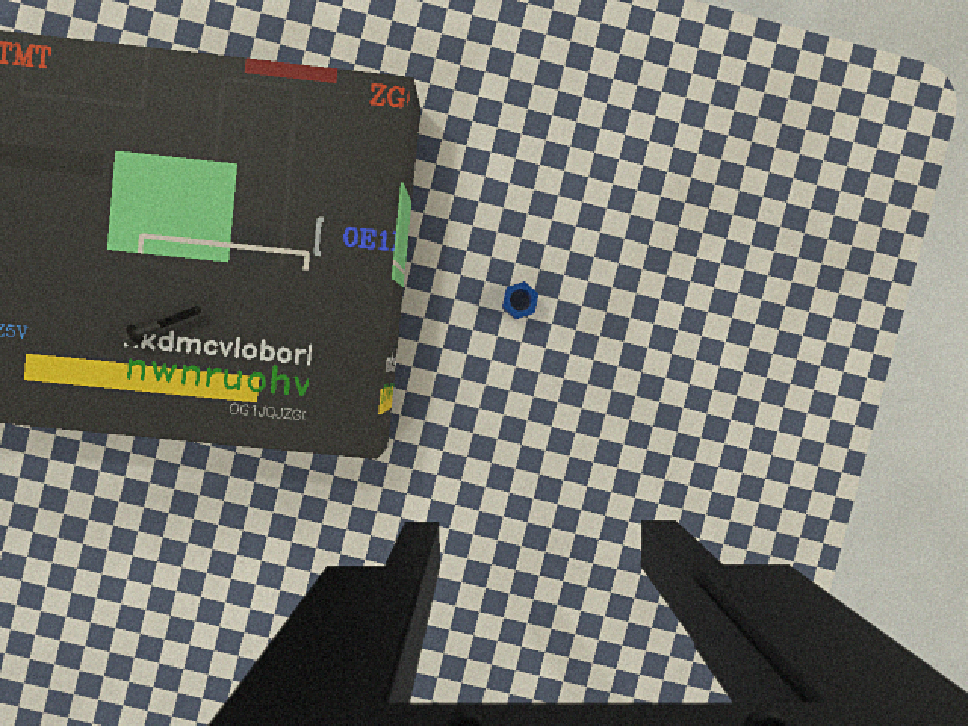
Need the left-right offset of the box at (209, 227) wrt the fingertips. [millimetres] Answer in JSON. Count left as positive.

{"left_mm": 112}

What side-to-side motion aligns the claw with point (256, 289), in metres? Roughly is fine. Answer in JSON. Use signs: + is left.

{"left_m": 0.10}

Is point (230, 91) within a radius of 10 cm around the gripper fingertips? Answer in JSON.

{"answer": false}

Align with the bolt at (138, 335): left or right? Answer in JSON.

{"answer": "left"}

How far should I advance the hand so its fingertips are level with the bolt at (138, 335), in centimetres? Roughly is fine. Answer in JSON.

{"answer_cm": 3}

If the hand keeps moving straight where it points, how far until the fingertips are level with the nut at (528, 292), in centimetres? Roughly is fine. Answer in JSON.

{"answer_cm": 5}

